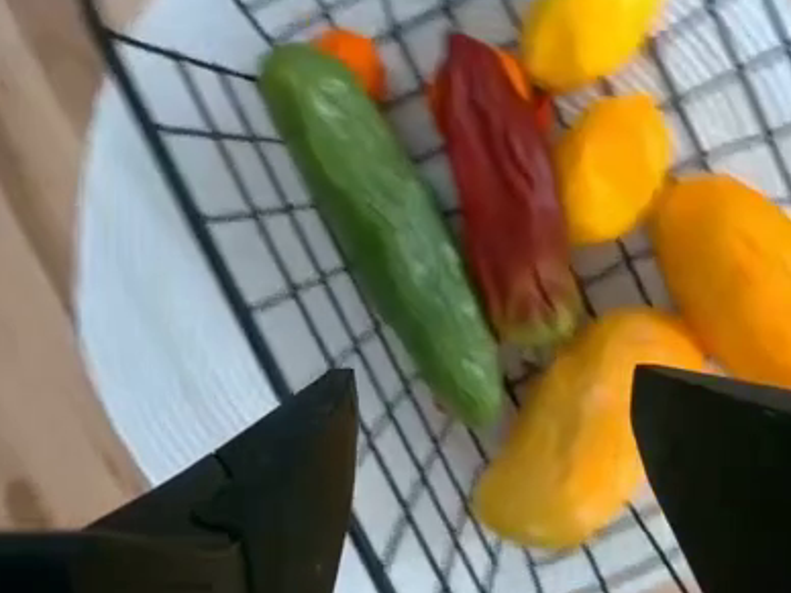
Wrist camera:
Input: Does nudging the green cucumber on its left side, as the camera sees it, move it closer or farther, relative to the lemon?
Output: closer
Input: In top-left-origin pixel coordinates, would checking whether the y of the dark red pepper at (500, 188) is below the y of the lemon numerically return true?
Output: no
Input: In a photo editor, should I drag the lemon right or left to bring it horizontally closer to the green cucumber?
Output: left
Input: Which of the lemon or the dark red pepper at (500, 188) leaves more empty space between itself and the top of the image?
Output: the dark red pepper
